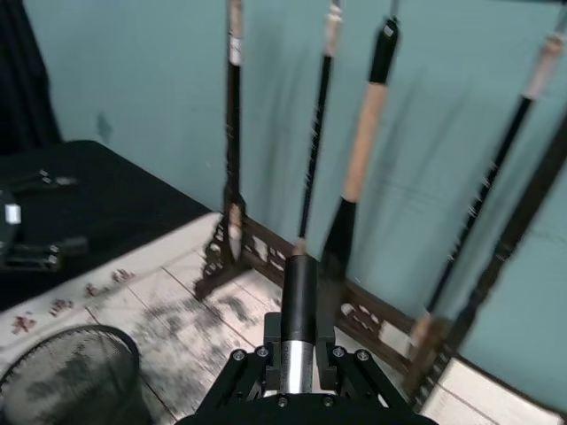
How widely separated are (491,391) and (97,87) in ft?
2.547

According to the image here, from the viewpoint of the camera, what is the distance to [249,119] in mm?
459

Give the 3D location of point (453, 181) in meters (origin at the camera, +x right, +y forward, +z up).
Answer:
(0.158, 0.324, 0.030)

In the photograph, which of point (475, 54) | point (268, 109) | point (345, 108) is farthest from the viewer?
point (268, 109)

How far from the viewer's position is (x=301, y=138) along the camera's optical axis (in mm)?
422

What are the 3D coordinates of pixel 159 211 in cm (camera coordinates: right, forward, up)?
(-18.4, 51.5, 0.3)

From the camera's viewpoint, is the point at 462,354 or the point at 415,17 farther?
the point at 462,354

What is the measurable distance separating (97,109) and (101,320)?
50.9 cm

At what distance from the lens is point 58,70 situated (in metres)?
0.744

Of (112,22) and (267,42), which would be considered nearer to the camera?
(267,42)

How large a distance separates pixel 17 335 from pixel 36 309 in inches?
1.17

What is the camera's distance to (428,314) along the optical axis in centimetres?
25.7

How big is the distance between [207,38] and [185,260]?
28.8 centimetres

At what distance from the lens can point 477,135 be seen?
0.967 feet

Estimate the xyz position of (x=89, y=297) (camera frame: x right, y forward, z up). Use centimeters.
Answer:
(-21.7, 38.6, -9.4)

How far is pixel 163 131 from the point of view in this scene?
590 millimetres

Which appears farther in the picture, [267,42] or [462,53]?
[267,42]

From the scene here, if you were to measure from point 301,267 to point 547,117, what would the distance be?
0.235 metres

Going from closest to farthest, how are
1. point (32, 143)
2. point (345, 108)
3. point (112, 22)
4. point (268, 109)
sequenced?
point (345, 108)
point (268, 109)
point (112, 22)
point (32, 143)

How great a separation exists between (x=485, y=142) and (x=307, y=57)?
198 mm

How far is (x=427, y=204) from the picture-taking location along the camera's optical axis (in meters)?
0.349

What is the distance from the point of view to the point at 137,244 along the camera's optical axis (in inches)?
17.88

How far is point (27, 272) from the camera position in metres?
0.406
